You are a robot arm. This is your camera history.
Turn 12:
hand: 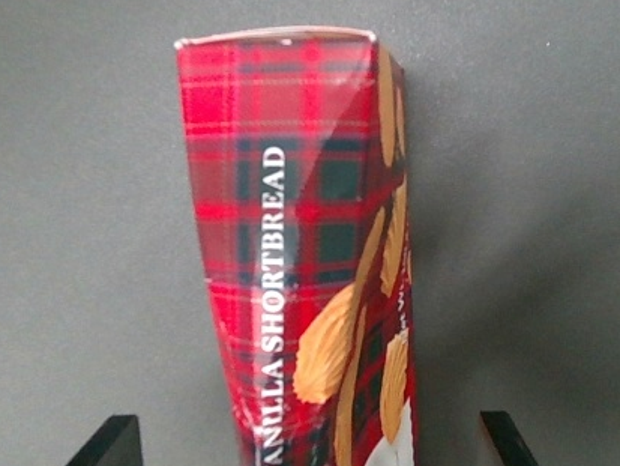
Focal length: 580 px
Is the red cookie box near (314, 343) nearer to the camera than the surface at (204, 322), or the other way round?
the red cookie box near (314, 343)
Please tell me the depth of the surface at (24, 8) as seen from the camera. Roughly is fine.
~23 cm
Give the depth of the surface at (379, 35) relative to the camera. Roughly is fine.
~21 cm
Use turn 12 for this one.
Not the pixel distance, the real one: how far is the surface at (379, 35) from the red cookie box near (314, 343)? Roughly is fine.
~13 cm
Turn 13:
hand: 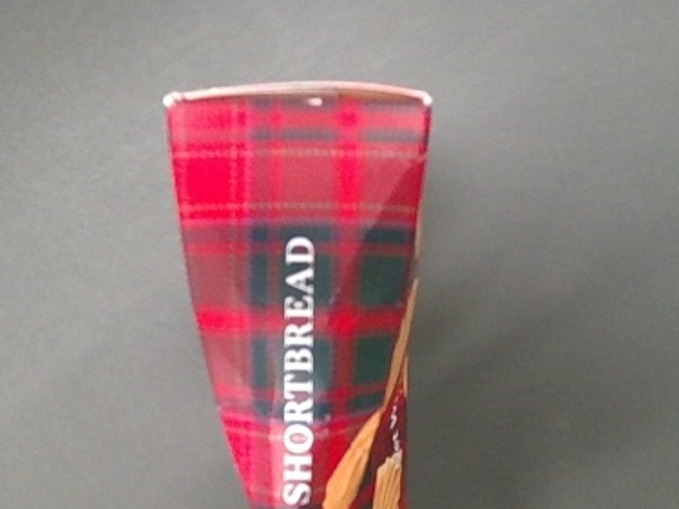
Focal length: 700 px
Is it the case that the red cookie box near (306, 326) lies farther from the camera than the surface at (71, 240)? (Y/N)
N
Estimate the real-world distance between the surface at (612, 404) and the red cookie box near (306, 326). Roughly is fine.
~23 cm
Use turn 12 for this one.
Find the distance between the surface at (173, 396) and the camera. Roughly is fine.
~25 cm
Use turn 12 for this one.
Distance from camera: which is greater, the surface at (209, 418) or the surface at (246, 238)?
the surface at (209, 418)
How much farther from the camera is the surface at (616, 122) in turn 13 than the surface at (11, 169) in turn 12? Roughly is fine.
4 cm
